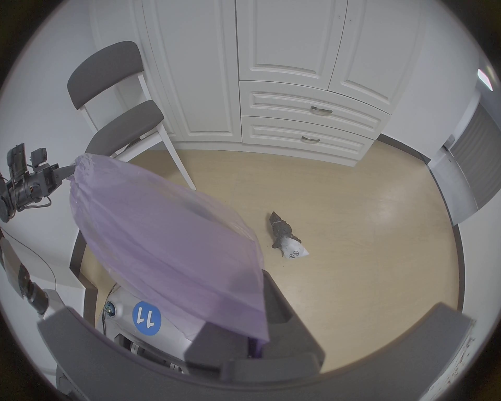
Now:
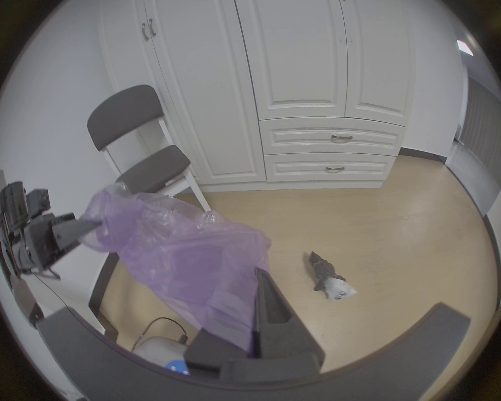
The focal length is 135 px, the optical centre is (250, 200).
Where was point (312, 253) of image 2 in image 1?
[273, 213]
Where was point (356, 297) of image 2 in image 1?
[309, 259]
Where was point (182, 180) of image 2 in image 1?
[155, 134]
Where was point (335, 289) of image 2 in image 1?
[290, 248]
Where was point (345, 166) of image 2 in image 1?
[321, 139]
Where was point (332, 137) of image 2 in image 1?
[312, 108]
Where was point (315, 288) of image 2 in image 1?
[273, 245]
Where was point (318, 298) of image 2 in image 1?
[275, 255]
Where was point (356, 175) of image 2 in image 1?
[331, 150]
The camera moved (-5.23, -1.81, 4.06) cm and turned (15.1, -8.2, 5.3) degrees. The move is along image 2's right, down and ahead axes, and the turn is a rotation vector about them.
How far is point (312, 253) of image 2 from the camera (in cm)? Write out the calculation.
In image 1: (273, 213)
Lens distortion: too large to triangulate
Depth by eye ≈ 47.3 cm
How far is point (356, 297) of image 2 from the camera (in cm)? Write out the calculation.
In image 1: (309, 259)
Lens distortion: too large to triangulate
Depth by eye ≈ 37.2 cm
